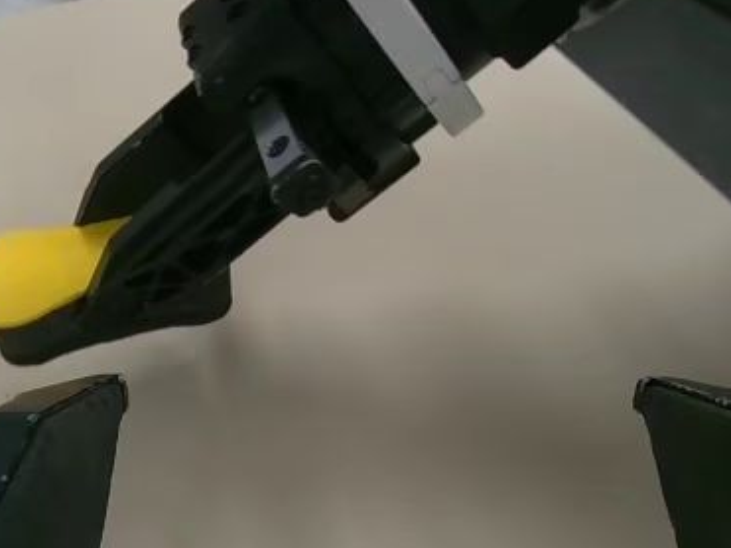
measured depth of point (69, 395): 8.6 cm
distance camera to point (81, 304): 19.8 cm
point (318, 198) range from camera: 15.9 cm
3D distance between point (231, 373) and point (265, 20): 12.6 cm
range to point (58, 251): 21.3 cm
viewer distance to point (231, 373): 25.4 cm
